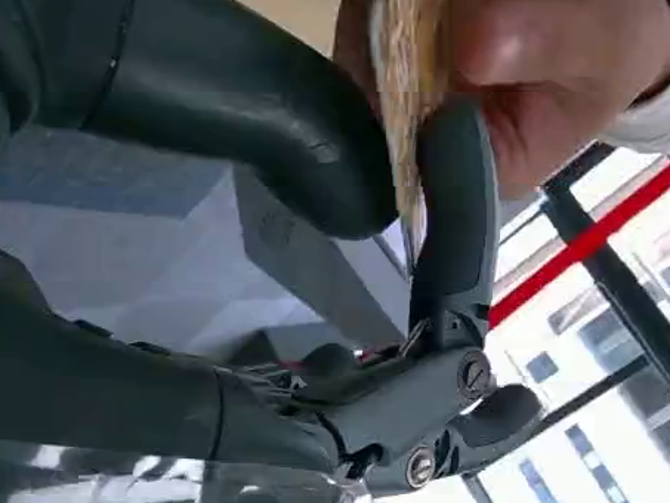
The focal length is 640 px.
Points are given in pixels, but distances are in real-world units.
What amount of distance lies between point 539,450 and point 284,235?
121.18 inches

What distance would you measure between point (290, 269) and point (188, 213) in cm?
94.2

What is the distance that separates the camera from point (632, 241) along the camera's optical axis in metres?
3.555

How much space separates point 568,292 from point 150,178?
278.7 cm

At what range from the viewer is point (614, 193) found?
12.402ft

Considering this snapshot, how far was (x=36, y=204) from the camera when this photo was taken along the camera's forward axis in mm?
1848

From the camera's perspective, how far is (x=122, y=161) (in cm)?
185.4

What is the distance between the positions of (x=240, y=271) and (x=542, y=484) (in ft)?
7.791

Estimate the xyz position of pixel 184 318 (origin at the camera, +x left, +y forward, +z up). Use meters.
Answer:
(0.654, 2.962, -0.297)

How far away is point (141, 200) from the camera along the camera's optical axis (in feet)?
6.742

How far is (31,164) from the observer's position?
5.591ft

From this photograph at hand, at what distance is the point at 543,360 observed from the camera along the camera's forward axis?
3918 millimetres

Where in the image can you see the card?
(416, 42)

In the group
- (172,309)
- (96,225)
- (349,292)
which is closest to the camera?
(349,292)

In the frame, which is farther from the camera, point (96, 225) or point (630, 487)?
point (630, 487)

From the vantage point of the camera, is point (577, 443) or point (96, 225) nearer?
point (96, 225)

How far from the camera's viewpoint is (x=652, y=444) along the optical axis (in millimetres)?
3450

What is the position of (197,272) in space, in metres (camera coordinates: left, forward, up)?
(0.536, 2.655, -0.084)
